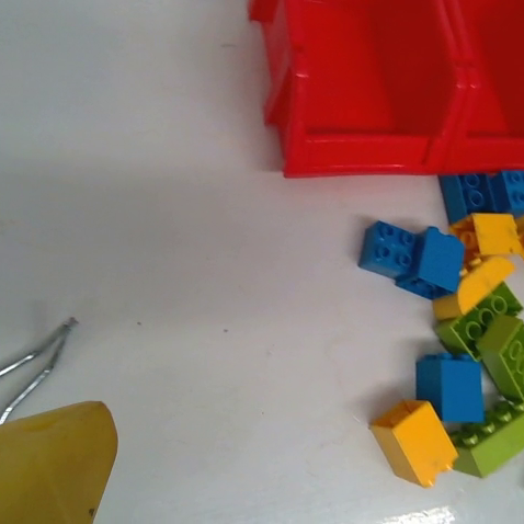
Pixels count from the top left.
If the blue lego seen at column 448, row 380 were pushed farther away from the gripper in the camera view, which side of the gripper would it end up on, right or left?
right

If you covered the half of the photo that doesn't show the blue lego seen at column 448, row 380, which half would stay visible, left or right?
right

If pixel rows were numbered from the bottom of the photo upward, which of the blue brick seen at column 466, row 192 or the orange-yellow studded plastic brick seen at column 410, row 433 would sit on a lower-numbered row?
the orange-yellow studded plastic brick

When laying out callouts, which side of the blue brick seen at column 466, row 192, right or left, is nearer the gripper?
left

